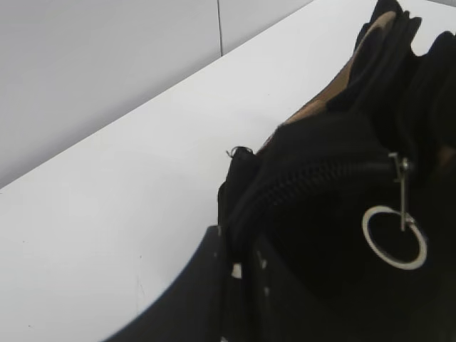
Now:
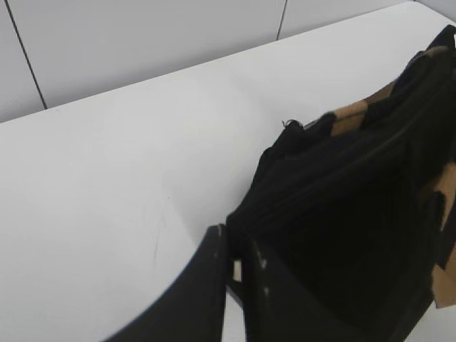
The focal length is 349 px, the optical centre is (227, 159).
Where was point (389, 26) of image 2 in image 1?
[329, 12]
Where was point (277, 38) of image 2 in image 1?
[222, 54]
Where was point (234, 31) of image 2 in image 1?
[174, 59]
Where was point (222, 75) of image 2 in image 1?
[174, 107]
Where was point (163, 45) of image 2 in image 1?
[102, 94]
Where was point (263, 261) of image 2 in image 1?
on the gripper
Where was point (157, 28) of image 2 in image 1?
[90, 78]
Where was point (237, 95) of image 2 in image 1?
[194, 123]
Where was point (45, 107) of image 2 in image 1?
out of view
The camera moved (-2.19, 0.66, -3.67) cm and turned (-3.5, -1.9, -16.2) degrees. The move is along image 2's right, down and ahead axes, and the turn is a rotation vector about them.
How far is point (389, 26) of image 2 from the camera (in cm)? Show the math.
Match in image 1: (329, 12)
Lens distortion: small
Without the rotation = (329, 12) rotated by (3.5, 1.9, 16.2) degrees = (386, 22)
Shift in y = 22 − 26 = -4 px, too small to triangulate
Estimated depth ≈ 63.7 cm
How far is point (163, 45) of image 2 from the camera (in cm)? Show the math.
Match in image 1: (102, 94)
Lens distortion: small
Without the rotation = (102, 94) rotated by (3.5, 1.9, 16.2) degrees = (139, 42)
Shift in x = 139 − 163 = -24 px
Pixels from centre = 139 − 227 = -88 px
Depth = (focal length × move right − pixels from centre × move ahead) / shift = (349 × (-2.19) − (-88) × (-3.67)) / (-24) = (-764.31 − 322.96) / (-24) = -1087.27 / (-24) = 45.3 cm
